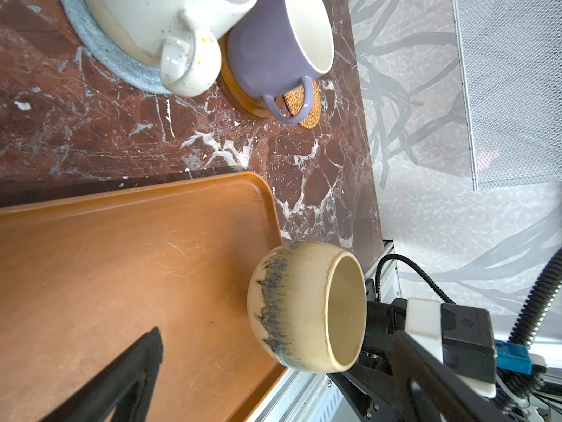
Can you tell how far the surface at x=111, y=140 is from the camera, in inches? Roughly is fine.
I'd estimate 7 in.

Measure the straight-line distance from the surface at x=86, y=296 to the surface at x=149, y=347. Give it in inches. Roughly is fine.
Approximately 4 in.

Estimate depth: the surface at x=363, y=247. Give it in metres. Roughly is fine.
It's roughly 0.53 m from the lens.

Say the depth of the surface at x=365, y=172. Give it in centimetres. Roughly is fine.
The camera is 58 cm from the surface at x=365, y=172.

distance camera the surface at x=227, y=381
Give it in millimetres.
Estimated at 229 mm.

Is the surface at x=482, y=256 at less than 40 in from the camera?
Yes.

